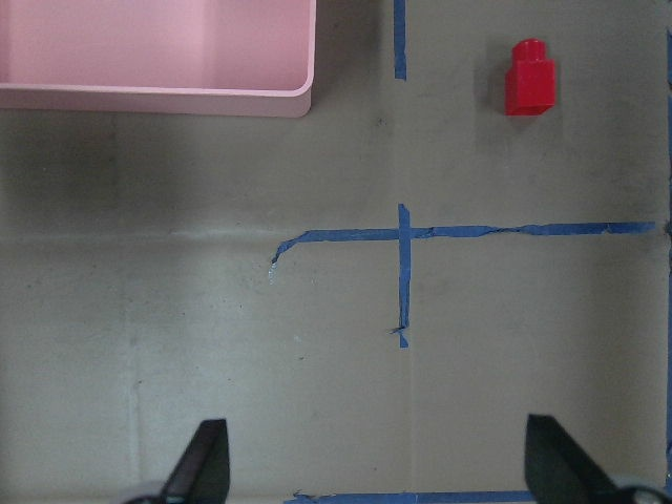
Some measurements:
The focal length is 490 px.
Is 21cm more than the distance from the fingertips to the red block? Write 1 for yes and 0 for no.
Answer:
0
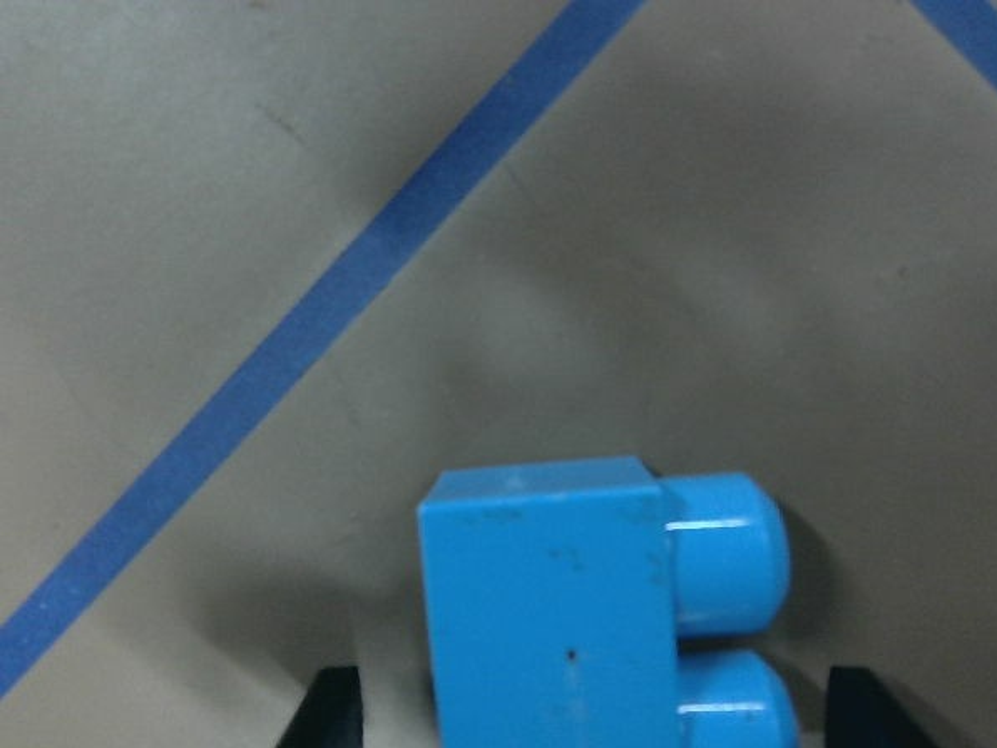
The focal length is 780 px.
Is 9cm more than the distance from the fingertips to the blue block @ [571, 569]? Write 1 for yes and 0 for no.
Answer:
1
